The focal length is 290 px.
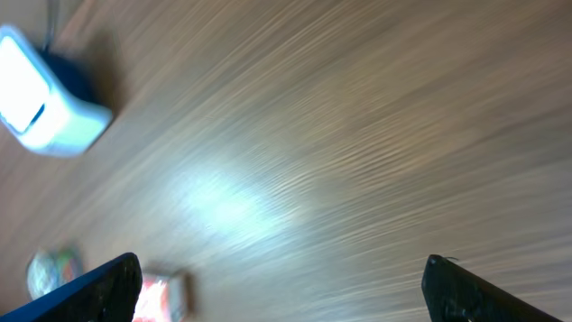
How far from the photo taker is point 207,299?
310 mm

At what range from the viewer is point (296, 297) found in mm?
264

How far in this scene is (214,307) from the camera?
0.307m

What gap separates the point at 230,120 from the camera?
29.0cm

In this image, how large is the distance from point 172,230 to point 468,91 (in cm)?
31.1

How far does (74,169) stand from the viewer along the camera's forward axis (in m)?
0.412

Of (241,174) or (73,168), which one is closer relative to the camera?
(241,174)

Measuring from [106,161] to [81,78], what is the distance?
0.360ft

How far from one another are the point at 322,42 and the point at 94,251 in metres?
0.400

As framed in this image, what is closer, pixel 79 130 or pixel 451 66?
pixel 451 66

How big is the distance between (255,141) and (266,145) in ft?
0.041

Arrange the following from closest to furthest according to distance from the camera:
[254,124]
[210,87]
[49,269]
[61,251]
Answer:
[254,124]
[210,87]
[49,269]
[61,251]

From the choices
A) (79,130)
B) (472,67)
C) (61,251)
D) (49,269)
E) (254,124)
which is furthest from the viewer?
(61,251)

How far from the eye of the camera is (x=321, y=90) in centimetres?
24.8

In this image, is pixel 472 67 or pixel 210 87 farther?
pixel 210 87

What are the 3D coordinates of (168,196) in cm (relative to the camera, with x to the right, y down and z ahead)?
(-13.4, 4.0, 33.1)

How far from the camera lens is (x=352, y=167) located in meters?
0.239

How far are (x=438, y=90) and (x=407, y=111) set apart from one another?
0.080 feet

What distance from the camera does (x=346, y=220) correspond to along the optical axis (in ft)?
0.794

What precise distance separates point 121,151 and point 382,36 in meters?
0.326

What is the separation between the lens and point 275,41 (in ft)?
0.871

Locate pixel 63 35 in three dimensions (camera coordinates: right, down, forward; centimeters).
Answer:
(-32.0, -18.1, 41.3)

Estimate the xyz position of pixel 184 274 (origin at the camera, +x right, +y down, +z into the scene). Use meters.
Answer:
(-0.113, 0.127, 0.324)
